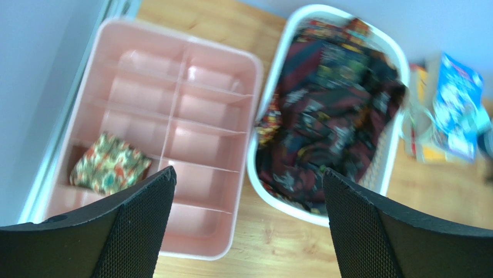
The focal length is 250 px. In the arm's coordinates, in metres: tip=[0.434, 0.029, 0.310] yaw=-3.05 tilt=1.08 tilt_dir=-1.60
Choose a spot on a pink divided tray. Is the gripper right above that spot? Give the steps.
Pink divided tray: at (170, 87)
Where the gripper would land: (211, 184)
Offset right in the image ≈ -0.078 m
Offset up in the image ≈ 0.159 m
Image right, in the arm's axes = (cos(yaw), sin(yaw)) = (cos(-3.05), sin(-3.05)) = (-0.996, -0.091)
Image up, in the arm's axes = (-sin(yaw), cos(yaw)) = (0.091, -0.996)
Move = offset right × image right + offset up × image up = -0.078 × (-0.996, -0.091) + 0.159 × (0.091, -0.996) = (0.092, -0.151) m
New position = tip + move = (0.434, 0.029) + (0.092, -0.151) = (0.526, -0.122) m
Length of the move = √(0.092² + (-0.151)²) = 0.177 m
Lined up (within 0.02 m)? 0.177 ≥ 0.02, so no
